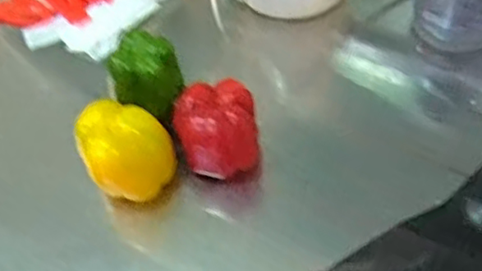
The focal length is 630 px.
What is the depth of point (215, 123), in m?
0.608
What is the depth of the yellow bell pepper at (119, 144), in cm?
63.5
